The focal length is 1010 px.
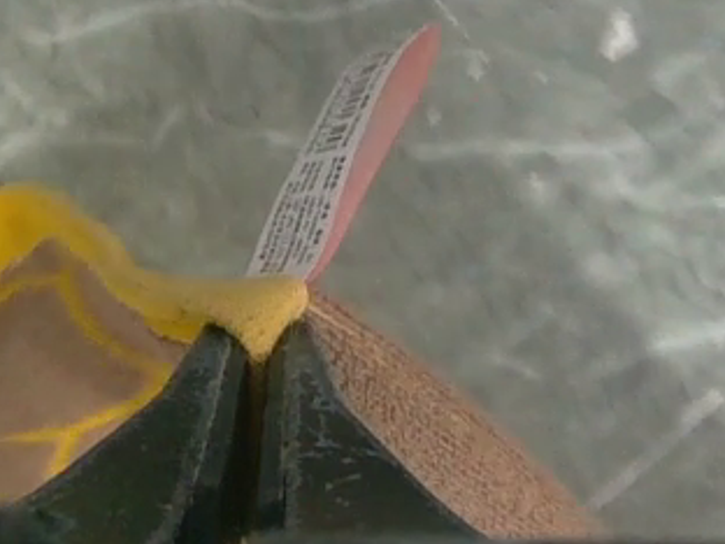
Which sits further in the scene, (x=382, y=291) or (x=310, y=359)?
(x=382, y=291)

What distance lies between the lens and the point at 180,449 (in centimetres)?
9.2

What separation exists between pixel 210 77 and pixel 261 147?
0.02m

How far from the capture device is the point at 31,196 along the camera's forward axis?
212 millimetres

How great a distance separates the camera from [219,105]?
0.23 m

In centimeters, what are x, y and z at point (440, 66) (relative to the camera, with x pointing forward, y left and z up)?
(25.3, -1.9, 5.2)

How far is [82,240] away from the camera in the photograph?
21.5 cm

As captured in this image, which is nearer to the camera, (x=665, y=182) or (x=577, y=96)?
(x=577, y=96)

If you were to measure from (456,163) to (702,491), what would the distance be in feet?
0.75

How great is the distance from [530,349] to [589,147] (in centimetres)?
7.0

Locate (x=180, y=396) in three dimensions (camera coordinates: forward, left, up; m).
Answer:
(0.107, 0.020, -0.013)

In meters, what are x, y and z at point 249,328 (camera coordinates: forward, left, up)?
(0.131, 0.015, -0.007)

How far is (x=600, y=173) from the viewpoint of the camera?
303 millimetres

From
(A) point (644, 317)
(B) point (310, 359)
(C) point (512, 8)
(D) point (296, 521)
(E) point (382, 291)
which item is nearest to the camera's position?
(D) point (296, 521)

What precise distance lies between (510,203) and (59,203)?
0.431 feet

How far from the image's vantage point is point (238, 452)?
93 millimetres

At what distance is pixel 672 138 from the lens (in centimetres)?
31.3

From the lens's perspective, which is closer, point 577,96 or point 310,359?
point 310,359

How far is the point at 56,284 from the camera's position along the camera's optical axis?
20.4cm

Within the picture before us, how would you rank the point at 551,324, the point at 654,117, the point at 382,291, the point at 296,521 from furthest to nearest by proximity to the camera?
1. the point at 551,324
2. the point at 654,117
3. the point at 382,291
4. the point at 296,521

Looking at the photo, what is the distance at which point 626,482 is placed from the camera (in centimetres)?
39.5

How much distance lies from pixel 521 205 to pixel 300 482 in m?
0.22
